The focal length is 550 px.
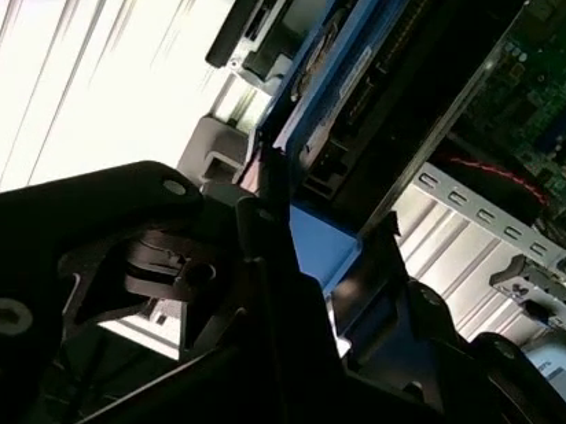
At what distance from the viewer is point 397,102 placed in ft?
0.447

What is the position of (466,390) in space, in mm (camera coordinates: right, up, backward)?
(31, -30, -91)

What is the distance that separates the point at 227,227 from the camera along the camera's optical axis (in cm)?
11.5

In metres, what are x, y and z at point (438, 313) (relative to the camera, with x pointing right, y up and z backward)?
(0.035, -0.023, -0.119)

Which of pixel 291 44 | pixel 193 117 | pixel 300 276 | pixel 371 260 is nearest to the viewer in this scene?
pixel 300 276

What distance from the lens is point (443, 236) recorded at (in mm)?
535

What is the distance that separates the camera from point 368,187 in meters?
0.143

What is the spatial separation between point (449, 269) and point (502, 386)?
0.460 metres

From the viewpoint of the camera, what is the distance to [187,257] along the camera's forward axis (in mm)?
109

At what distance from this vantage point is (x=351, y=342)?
129mm

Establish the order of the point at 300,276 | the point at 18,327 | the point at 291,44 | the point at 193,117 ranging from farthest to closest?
the point at 193,117, the point at 291,44, the point at 300,276, the point at 18,327

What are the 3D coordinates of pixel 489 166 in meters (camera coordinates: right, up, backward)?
(0.120, 0.026, -0.319)

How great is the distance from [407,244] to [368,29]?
420 mm

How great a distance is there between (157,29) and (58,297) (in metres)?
0.418

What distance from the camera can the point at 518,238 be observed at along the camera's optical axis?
335 millimetres

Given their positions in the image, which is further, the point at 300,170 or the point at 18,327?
the point at 300,170

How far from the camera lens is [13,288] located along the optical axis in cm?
7.1

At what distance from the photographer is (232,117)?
19.06 inches

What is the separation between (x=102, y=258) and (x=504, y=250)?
0.515 m

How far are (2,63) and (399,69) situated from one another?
1.435 feet
